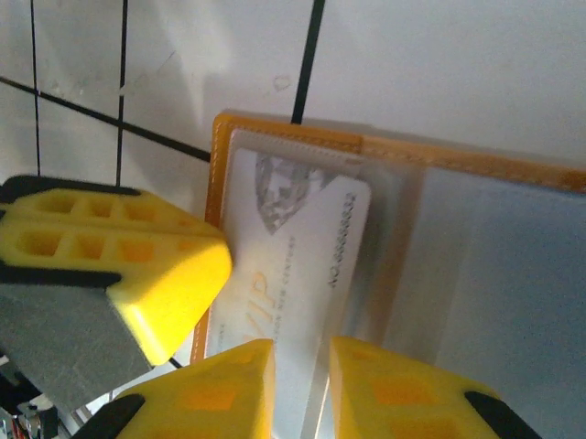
Report the depth value at pixel column 371, row 305.

~98 mm

Estimate how far from the lens pixel column 183, row 115 is.

~138 mm

Taking pixel column 519, row 369 as the closer one, how much farther is pixel column 172, row 179?

~73 mm

Give me the range from the camera to pixel column 532, row 348.

~74 mm

